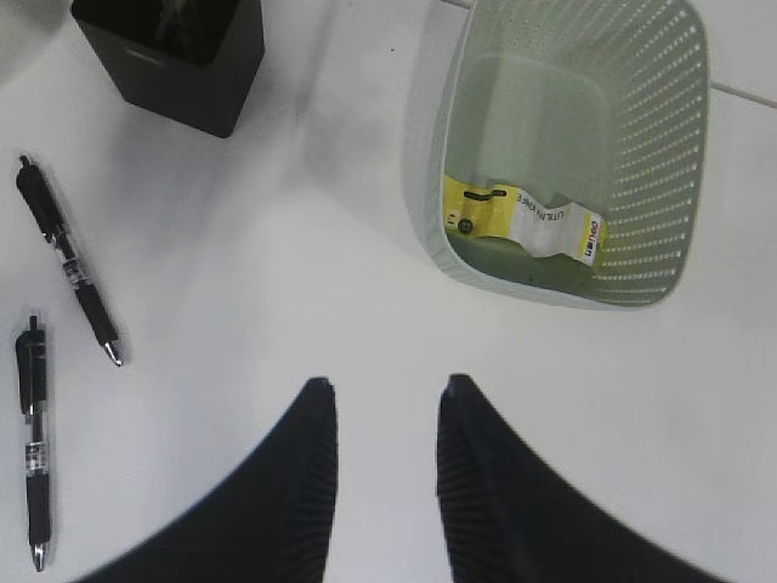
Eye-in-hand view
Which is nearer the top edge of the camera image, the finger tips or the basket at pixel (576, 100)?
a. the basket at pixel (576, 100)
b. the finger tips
a
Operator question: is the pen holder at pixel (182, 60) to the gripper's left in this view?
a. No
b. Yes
b
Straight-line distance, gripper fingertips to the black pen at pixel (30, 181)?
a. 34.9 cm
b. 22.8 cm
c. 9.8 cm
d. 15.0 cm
a
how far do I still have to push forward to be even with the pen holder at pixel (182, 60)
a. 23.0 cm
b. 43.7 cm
a
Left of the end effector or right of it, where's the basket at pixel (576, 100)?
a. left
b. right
b
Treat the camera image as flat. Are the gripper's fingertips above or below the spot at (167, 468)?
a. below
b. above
b
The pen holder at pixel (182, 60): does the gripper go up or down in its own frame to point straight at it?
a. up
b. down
a
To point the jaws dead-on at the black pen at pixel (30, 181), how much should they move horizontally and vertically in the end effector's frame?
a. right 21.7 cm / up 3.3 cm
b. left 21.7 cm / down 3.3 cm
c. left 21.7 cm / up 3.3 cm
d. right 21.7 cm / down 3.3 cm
b
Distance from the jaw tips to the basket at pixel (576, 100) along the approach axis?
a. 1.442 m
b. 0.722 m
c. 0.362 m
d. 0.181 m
c
